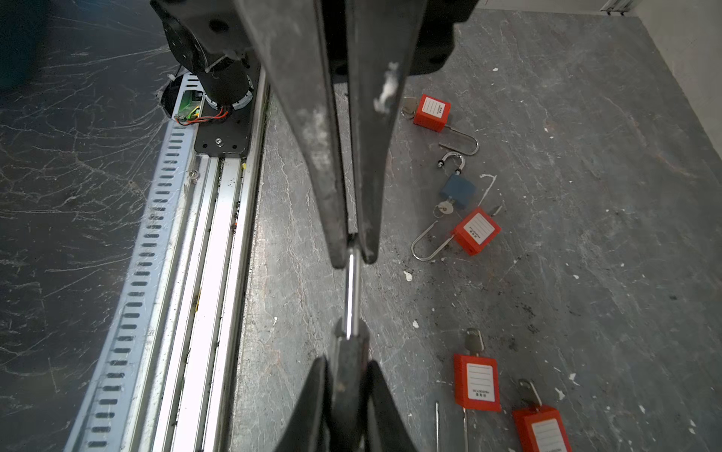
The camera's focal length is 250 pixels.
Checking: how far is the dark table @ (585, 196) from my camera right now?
36cm
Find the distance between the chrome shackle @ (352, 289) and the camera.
8cm
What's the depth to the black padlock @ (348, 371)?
7cm
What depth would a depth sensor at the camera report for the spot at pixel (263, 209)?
33cm
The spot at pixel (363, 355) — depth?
8cm
